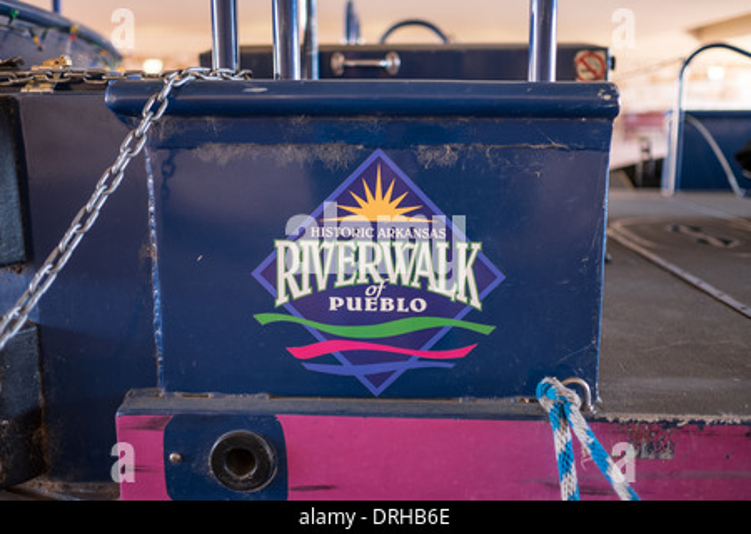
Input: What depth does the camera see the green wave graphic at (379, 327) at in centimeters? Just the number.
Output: 113.2
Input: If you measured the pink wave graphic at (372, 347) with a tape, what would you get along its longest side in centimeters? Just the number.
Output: 19.5
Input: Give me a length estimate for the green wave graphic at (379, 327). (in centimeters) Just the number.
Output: 25.0
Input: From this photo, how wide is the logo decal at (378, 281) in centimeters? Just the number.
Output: 24.8
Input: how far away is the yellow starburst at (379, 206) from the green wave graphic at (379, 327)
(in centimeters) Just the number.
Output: 12.9
